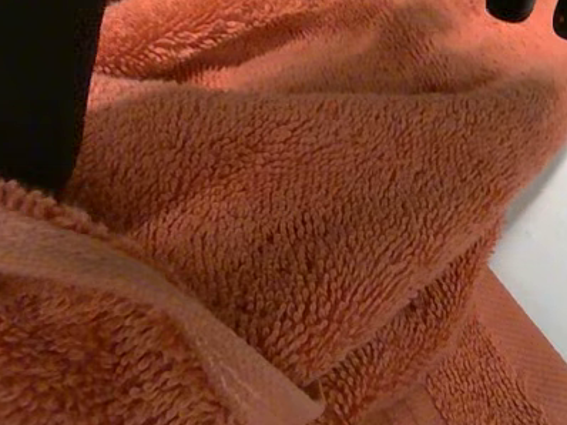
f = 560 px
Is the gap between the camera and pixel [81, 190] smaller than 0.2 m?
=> yes
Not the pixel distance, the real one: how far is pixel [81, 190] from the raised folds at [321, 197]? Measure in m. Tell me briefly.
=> Measured in 3D, the distance from pixel [81, 190] to the raised folds at [321, 197] is 0.054 m.
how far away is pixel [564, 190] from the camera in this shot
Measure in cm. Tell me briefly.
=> Along the camera's viewing axis, pixel [564, 190] is 21.9 cm out.
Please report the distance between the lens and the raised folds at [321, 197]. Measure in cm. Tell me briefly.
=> The distance from the camera to the raised folds at [321, 197] is 13.6 cm.
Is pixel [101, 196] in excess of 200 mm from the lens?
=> no
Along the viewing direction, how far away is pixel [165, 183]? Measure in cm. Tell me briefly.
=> Pixel [165, 183] is at a depth of 13.5 cm.
